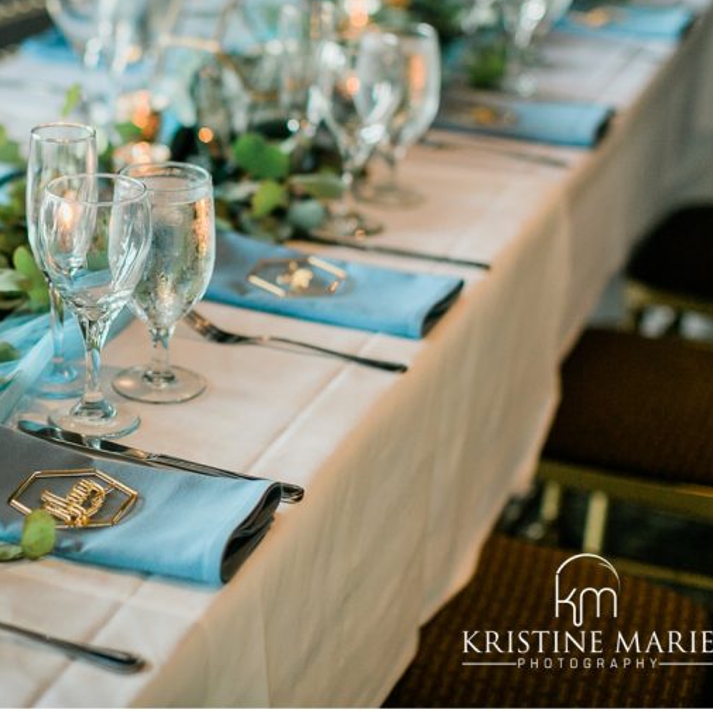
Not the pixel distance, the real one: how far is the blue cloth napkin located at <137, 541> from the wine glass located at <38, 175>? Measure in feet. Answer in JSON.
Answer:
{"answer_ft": 1.0}
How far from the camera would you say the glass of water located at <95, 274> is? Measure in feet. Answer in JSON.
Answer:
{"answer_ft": 4.8}
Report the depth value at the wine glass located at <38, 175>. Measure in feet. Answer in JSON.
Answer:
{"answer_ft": 5.1}
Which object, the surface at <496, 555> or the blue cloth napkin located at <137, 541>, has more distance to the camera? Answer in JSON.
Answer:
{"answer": "surface at <496, 555>"}
